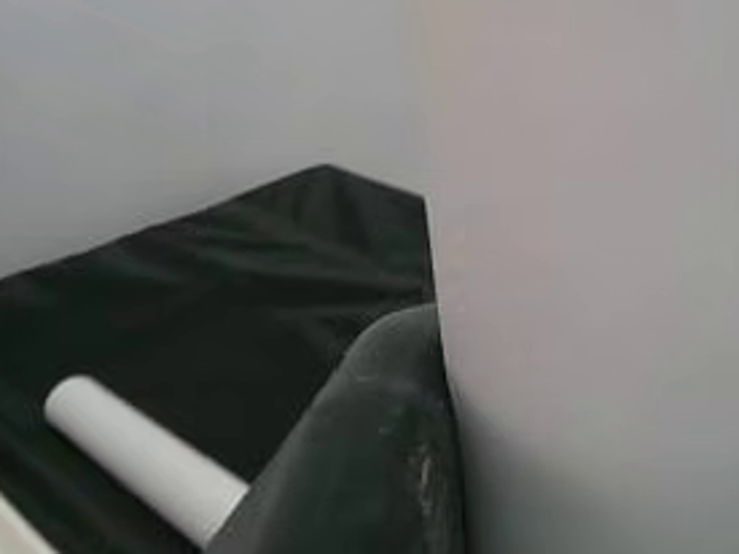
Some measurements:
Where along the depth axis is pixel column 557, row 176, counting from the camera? about 0.066 metres
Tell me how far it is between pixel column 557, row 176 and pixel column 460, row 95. about 0.009 metres
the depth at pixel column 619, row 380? about 0.068 metres
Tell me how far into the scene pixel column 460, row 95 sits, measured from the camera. about 0.070 metres
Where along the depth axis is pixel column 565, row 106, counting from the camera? about 0.065 metres
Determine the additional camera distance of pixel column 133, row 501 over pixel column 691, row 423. about 0.399 metres
